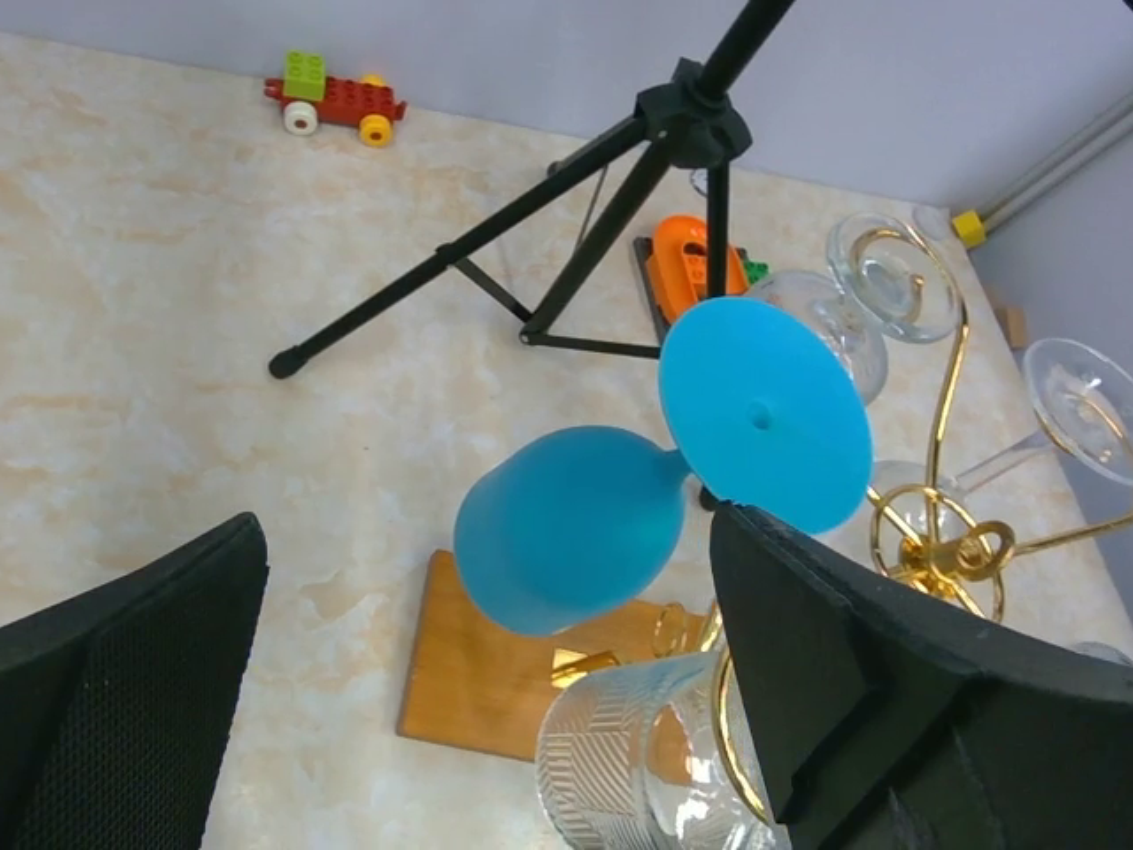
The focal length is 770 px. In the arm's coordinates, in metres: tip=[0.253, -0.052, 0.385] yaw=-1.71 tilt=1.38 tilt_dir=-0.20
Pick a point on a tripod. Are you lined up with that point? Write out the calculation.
Tripod: at (685, 119)
Going straight down, the gripper lands at: (297, 738)
Gap right in the image ≈ 0.136 m
Gap up in the image ≈ 0.281 m
Image right, in the arm's axes = (cos(yaw), sin(yaw)) = (cos(-1.71), sin(-1.71)) = (-0.139, -0.990)
Image up, in the arm's axes = (-sin(yaw), cos(yaw)) = (0.990, -0.139)
Move = gap right × image right + gap up × image up = 0.136 × (-0.139, -0.990) + 0.281 × (0.990, -0.139) = (0.259, -0.174) m
Target = tip + move = (0.253, -0.052) + (0.259, -0.174) = (0.512, -0.226) m
Length of the move = √(0.259² + (-0.174)²) = 0.312 m
Lined up (within 0.02 m)? 0.312 ≥ 0.02, so no
